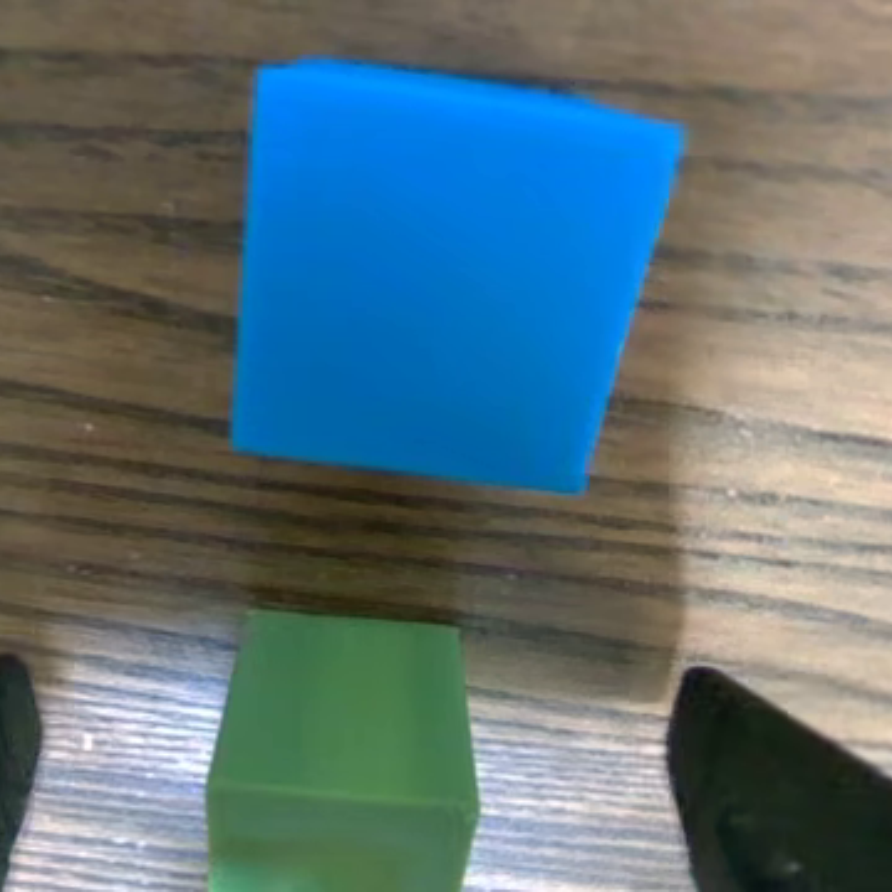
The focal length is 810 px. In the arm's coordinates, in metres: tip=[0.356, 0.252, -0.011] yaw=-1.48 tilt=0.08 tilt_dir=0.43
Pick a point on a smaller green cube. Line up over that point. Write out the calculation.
Smaller green cube: at (345, 742)
Going straight down, the gripper lands at: (351, 703)
Offset right in the picture ≈ 0.000 m
Offset up in the picture ≈ 0.009 m (measured parallel to the ground, though from here the point appears below the landing spot)
Picture right, in the arm's axes = (cos(yaw), sin(yaw)) = (cos(-1.48), sin(-1.48)) = (0.091, -0.996)
Picture up, in the arm's axes = (-sin(yaw), cos(yaw)) = (0.996, 0.091)
Move = offset right * picture right + offset up * picture up = 0.000 * (0.091, -0.996) + 0.009 * (0.996, 0.091) = (0.009, 0.001) m
Goal = tip + move = (0.356, 0.252) + (0.009, 0.001) = (0.365, 0.253) m
Distance to move = sqrt(0.009^2 + 0.001^2) = 0.009 m
Already lined up (within 0.02 m)? 0.009 < 0.02, so yes
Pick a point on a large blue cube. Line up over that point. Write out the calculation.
Large blue cube: at (454, 273)
Going straight down, the gripper lands at: (351, 703)
Offset right in the picture ≈ 0.007 m
Offset up in the picture ≈ 0.058 m
Picture right, in the arm's axes = (cos(yaw), sin(yaw)) = (cos(-1.48), sin(-1.48)) = (0.091, -0.996)
Picture up, in the arm's axes = (-sin(yaw), cos(yaw)) = (0.996, 0.091)
Move = offset right * picture right + offset up * picture up = 0.007 * (0.091, -0.996) + 0.058 * (0.996, 0.091) = (0.058, -0.002) m
Goal = tip + move = (0.356, 0.252) + (0.058, -0.002) = (0.414, 0.250) m
Distance to move = sqrt(0.058^2 + (-0.002)^2) = 0.058 m
Already lined up (within 0.02 m)? 0.058 >= 0.02, so no
